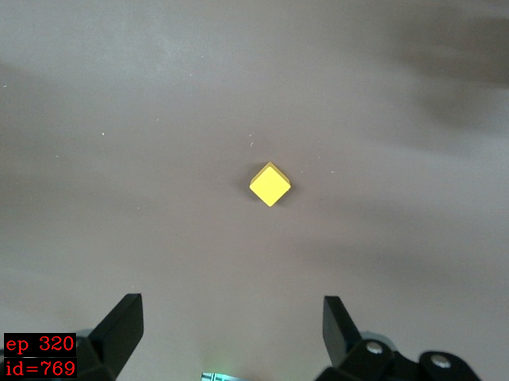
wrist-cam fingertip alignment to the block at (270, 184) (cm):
3.7 to the right; 3.2 up
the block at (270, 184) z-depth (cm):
50.2
